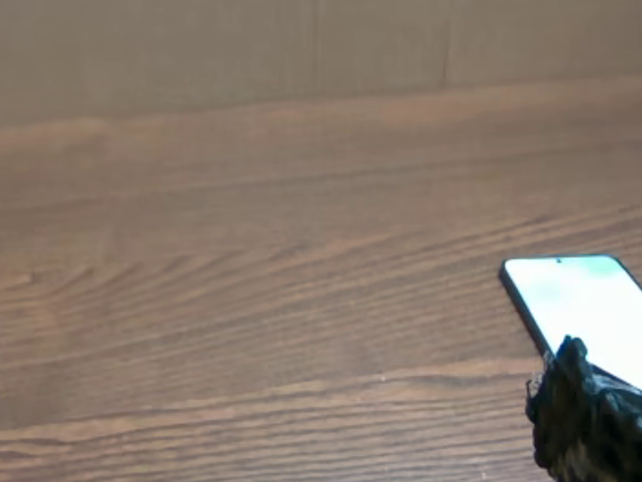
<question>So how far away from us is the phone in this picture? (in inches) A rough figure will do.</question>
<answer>The phone is at a depth of 14 inches.</answer>
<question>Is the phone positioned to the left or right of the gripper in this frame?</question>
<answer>To reach the phone, the hand has to go right.</answer>
